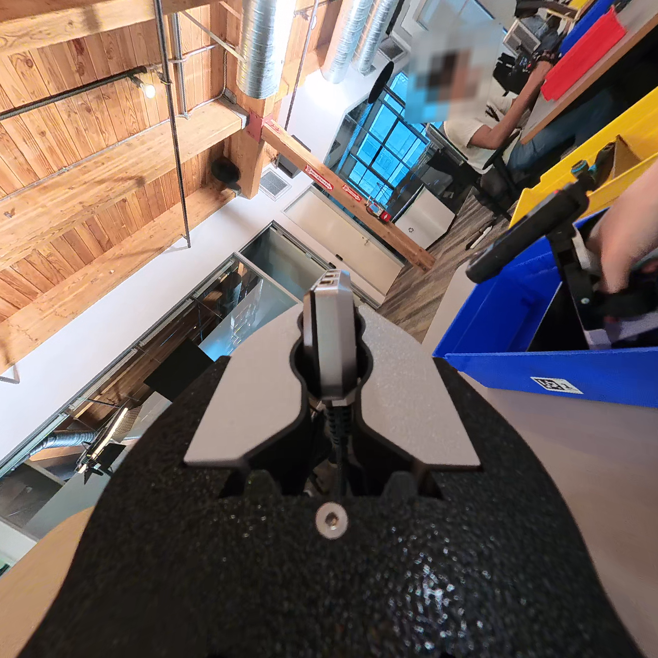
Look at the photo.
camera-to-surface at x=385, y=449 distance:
0.2 ft
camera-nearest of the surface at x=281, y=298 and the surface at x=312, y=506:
The surface at x=312, y=506
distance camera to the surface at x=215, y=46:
9.5 ft
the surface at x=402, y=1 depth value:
16.1 ft
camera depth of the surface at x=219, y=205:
14.3 ft
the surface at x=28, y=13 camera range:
4.7 ft
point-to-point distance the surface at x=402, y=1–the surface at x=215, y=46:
14.1 ft
